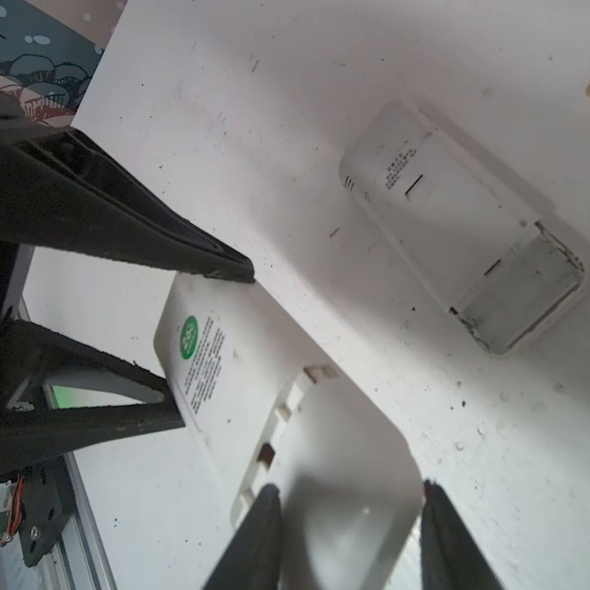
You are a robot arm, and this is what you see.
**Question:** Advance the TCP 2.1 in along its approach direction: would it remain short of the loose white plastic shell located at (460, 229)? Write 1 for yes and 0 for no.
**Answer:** 1

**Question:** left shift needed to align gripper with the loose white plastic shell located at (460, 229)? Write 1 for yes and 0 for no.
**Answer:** 0

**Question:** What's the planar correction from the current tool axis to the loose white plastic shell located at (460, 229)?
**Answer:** 1.9 in to the right, 0.8 in up

